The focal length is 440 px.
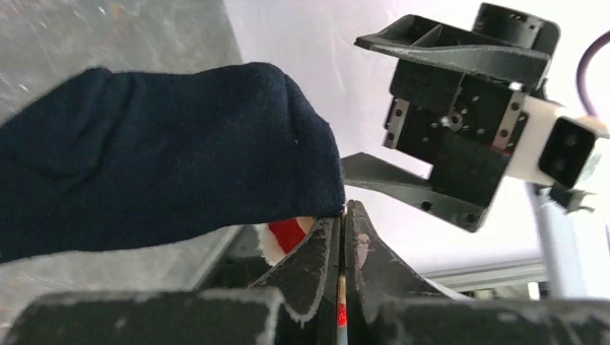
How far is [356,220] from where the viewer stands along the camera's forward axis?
12.1 cm

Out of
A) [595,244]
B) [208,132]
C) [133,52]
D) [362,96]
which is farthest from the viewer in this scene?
[362,96]

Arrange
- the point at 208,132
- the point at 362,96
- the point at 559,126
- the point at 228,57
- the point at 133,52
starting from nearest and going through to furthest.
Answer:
the point at 208,132
the point at 559,126
the point at 133,52
the point at 228,57
the point at 362,96

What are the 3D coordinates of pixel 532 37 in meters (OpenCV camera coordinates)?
(0.185, -0.110, 0.335)

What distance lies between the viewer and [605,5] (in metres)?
0.579

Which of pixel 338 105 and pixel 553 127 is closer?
pixel 553 127

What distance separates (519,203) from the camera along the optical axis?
701 mm

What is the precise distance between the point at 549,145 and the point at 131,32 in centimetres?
38.9

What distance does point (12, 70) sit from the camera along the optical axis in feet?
1.037

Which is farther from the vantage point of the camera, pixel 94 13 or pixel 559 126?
pixel 94 13

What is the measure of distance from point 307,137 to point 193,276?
35.8 centimetres

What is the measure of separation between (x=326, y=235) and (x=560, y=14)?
65.7 centimetres

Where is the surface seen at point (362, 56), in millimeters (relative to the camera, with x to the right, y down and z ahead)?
(93, -185, 686)

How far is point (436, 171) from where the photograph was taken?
0.319m

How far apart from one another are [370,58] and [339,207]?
1.899ft

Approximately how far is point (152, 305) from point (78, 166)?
0.422 ft

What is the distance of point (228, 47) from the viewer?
647 millimetres

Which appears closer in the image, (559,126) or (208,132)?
(208,132)

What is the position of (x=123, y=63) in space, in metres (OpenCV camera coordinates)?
(-0.168, -0.102, 0.423)

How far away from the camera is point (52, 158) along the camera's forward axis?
0.147 meters

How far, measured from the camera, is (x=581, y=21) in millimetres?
594

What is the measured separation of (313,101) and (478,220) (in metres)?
0.469

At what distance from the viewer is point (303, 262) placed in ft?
0.309
